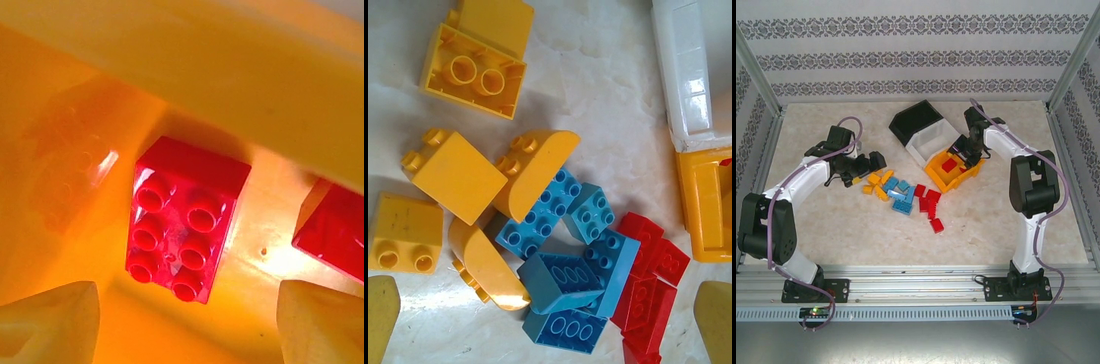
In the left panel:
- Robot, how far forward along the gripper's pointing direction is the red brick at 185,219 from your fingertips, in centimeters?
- approx. 2.8cm
